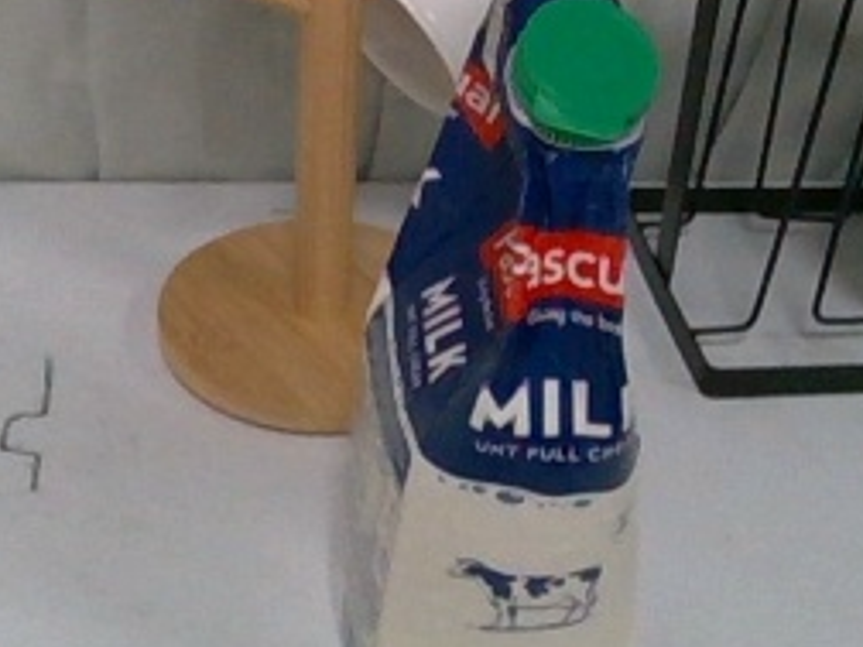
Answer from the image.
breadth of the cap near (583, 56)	0.029 m
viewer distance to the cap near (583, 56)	0.283 m
